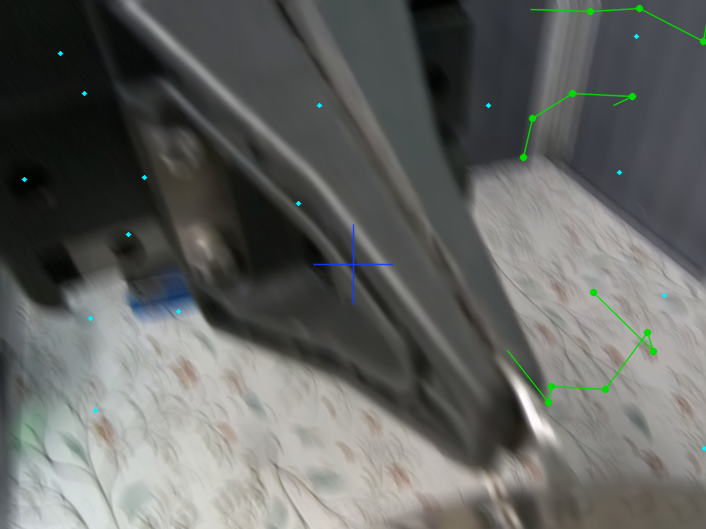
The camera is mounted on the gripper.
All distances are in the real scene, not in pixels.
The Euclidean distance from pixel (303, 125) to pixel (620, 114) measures 32.0 inches.
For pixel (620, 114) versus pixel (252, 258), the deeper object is pixel (620, 114).
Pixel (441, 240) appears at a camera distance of 2.7 inches.
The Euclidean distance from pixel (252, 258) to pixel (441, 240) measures 2.0 inches.
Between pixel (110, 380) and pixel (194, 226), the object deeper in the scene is pixel (110, 380).
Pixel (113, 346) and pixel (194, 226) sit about 19.9 inches from each other.
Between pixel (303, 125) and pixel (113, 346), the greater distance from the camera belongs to pixel (113, 346).
